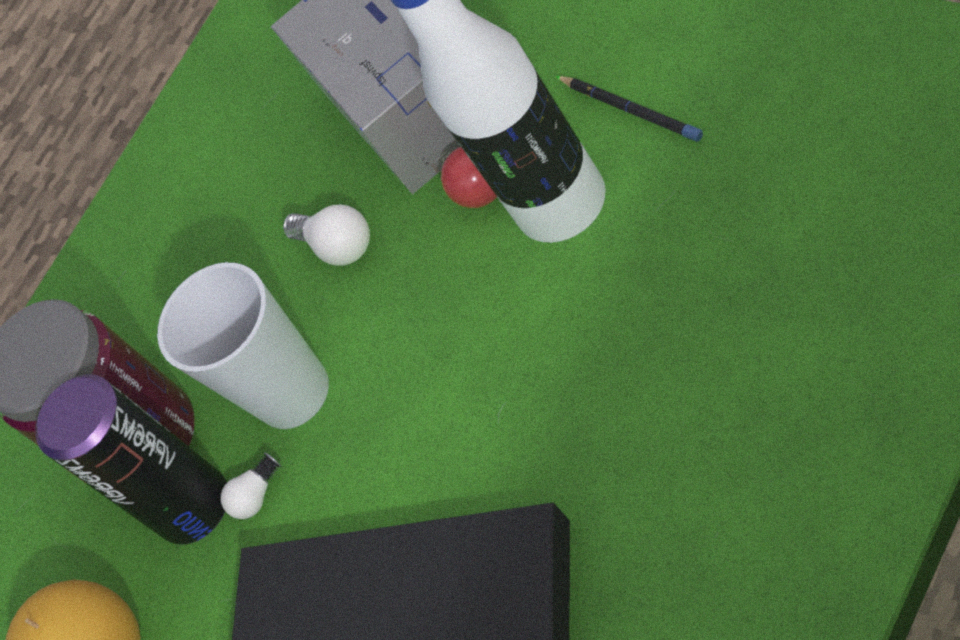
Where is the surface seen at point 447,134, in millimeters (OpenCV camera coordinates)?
(-21, -118, 1139)

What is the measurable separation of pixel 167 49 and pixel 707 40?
1.365 m

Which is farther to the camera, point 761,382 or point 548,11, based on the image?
point 548,11

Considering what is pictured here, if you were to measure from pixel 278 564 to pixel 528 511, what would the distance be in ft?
0.507

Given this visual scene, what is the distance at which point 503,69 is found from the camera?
975mm

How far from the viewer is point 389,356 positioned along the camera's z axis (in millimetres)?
1101

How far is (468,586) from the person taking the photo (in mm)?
969

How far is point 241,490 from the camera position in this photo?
106.6 cm

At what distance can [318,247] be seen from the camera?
44.33 inches

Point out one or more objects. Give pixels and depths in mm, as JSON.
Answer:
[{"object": "cup", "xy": [261, 365], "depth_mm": 1036}, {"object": "box", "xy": [371, 80], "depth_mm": 1115}]

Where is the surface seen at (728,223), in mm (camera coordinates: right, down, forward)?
(146, -57, 1049)

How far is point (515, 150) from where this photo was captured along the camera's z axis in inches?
39.90

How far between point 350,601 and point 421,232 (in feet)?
0.851

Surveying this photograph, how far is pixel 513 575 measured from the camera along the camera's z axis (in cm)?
96.1

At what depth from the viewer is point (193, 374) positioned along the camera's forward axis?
1029 millimetres

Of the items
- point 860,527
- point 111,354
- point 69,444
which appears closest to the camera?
point 860,527

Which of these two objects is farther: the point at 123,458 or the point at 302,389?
the point at 302,389

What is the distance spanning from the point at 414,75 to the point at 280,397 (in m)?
0.215
